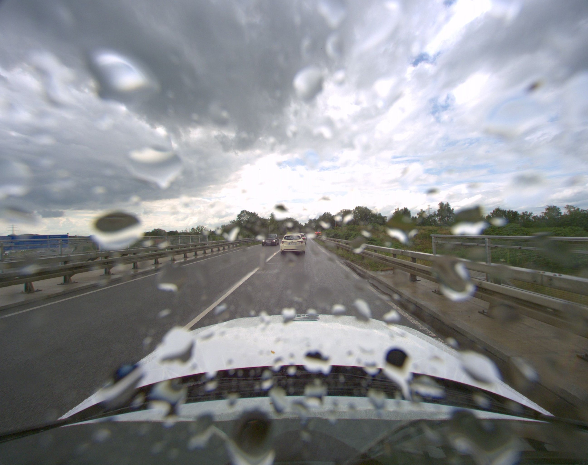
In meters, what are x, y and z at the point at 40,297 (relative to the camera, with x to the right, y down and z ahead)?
(-6.05, 1.53, 5.17)

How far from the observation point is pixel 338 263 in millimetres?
11020

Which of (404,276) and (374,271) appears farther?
(374,271)

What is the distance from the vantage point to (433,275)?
15.8 ft

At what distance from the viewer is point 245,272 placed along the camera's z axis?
8.51 meters

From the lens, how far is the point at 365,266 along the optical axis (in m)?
9.56

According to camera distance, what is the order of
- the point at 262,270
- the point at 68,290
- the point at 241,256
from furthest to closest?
the point at 241,256 → the point at 262,270 → the point at 68,290

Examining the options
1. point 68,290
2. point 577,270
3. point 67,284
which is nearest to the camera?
point 68,290

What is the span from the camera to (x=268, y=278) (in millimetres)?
7434

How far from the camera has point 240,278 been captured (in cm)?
759

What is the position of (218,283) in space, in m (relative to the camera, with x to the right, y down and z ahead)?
(-2.48, 1.61, 6.81)

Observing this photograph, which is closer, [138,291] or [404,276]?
[138,291]

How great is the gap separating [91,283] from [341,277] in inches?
308

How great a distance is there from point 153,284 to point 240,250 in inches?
503

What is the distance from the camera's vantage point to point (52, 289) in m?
5.92

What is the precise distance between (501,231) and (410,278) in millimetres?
95218

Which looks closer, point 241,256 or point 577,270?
point 241,256

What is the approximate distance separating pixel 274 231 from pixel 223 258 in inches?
2501

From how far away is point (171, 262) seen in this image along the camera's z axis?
11158 mm

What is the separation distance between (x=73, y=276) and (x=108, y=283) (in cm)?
92

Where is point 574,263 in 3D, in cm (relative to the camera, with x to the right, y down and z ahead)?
(6835, 794, 5450)

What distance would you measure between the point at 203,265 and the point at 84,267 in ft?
14.7

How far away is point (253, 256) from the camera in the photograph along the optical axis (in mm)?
14400
